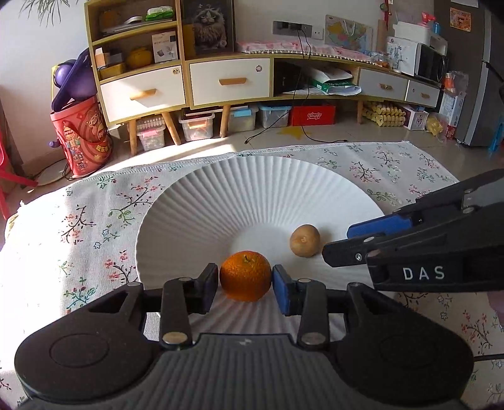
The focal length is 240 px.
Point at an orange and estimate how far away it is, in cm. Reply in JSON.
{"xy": [246, 275], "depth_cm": 13.6}
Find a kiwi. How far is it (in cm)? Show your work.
Pixel: (304, 240)
Edge pixels: (305, 224), (305, 257)
Size in pixels = 257 - 224 = 33 px
Physical size ≈ 2.8 cm
Distance = focal length · physical size / size in pixels = 240 · 2.8 / 33 = 20.4 cm
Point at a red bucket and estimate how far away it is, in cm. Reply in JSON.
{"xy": [83, 135], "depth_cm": 84.1}
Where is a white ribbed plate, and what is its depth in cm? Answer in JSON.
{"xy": [252, 196], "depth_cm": 23.8}
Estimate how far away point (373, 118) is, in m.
1.31
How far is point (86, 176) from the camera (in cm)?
93.8
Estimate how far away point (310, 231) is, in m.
0.19
